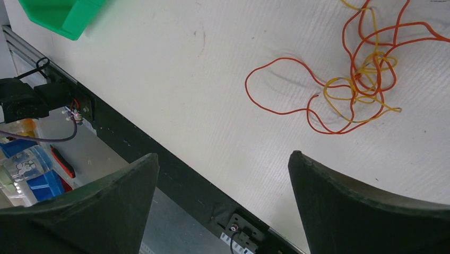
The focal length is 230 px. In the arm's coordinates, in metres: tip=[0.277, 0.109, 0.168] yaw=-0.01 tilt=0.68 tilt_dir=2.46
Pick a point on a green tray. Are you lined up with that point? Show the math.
Green tray: pixel (61, 19)
Going straight down, the gripper lands at: (295, 92)
Gap right in the picture ≈ -0.413 m
Gap up in the picture ≈ 0.073 m
Picture right, in the arm's axes = (cos(yaw), sin(yaw)) = (cos(-0.01), sin(-0.01)) = (1.000, -0.010)
Picture up, in the arm's axes = (-sin(yaw), cos(yaw)) = (0.010, 1.000)
Move = gap right × picture right + gap up × picture up = -0.413 × (1.000, -0.010) + 0.073 × (0.010, 1.000) = (-0.412, 0.077) m
New position = tip + move = (0.277, 0.109) + (-0.412, 0.077) = (-0.135, 0.186) m
Length of the move = √((-0.412)² + 0.077²) = 0.419 m
Lined up (within 0.02 m)? 0.419 ≥ 0.02, so no
